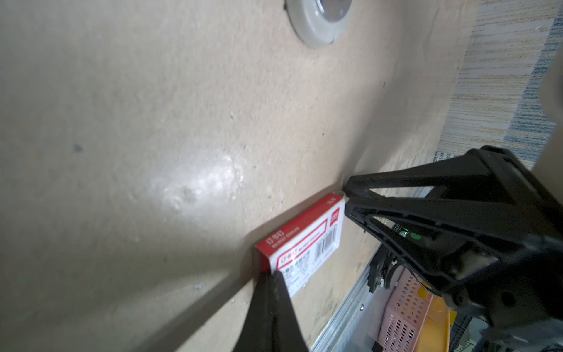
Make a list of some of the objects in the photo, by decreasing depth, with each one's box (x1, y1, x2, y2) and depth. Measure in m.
- pink plastic basket: [378, 270, 433, 352], 0.536 m
- yellow plastic bin: [414, 296, 457, 352], 0.515 m
- white round device: [286, 0, 352, 48], 0.074 m

